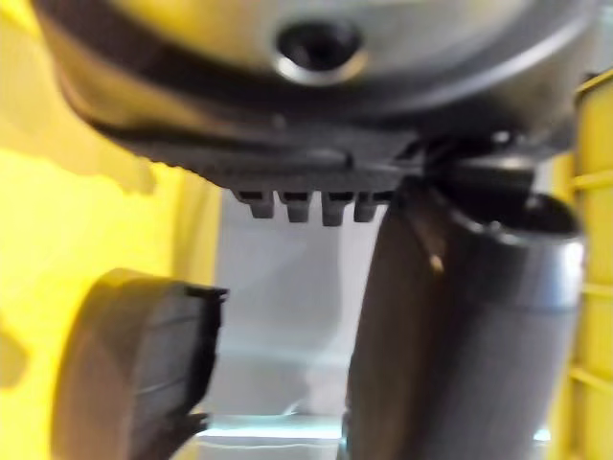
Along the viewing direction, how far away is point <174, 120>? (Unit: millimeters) 48 mm
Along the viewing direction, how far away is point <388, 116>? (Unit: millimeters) 46 mm
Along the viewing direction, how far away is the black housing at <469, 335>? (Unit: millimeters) 43 mm
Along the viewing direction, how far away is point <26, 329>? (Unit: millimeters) 125 mm
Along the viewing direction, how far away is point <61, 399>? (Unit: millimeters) 150 mm
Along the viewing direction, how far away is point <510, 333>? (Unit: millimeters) 41 mm
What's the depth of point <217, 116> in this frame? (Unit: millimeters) 47 mm
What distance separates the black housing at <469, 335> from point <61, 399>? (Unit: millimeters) 203 mm
